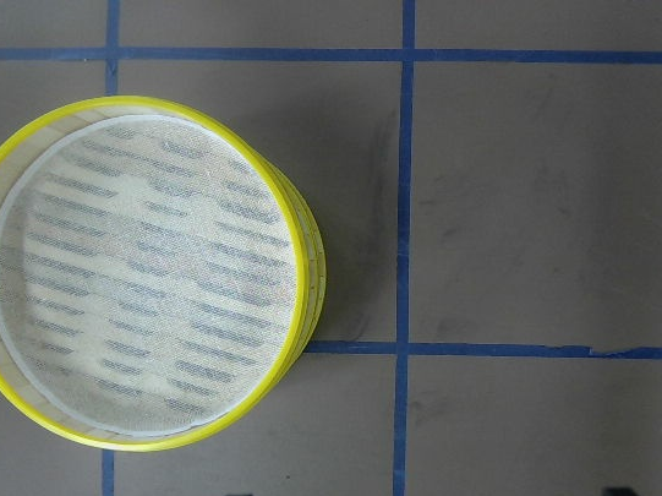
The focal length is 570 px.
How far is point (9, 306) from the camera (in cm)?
37.3
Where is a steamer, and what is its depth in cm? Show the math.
Location: (138, 276)
Edges: (156, 99), (156, 450)
Size in pixels = 450 − 99 = 351 px
Physical size ≈ 21.5 cm
Distance = focal length × physical size ÷ size in pixels = 570 × 21.5 ÷ 351 = 34.9 cm
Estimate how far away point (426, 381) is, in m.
0.467
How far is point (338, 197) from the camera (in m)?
0.463
